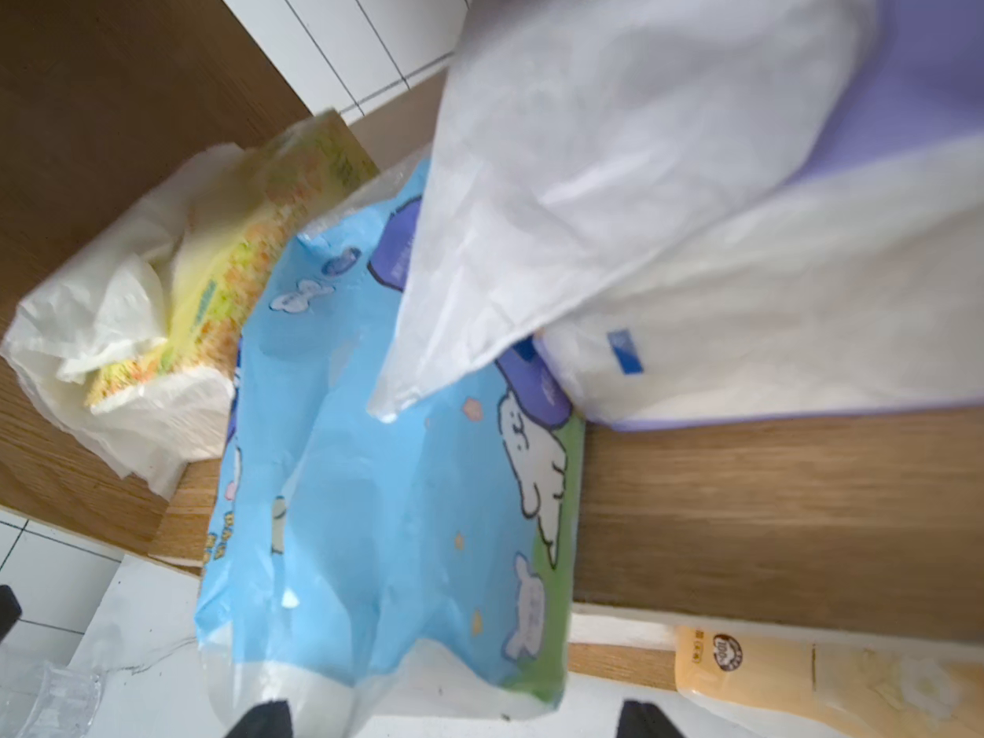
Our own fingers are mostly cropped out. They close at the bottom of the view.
Q: Along the approach axis only, how far from the fingertips to the yellow flowered pack @ (x=292, y=180)?
A: The yellow flowered pack @ (x=292, y=180): 14.7cm.
Q: Determine the lateral and vertical displacement of the end effector required to align it with the yellow flowered pack @ (x=292, y=180) in the end effector's frame.
A: Move 6.2cm to the left and 7.8cm up.
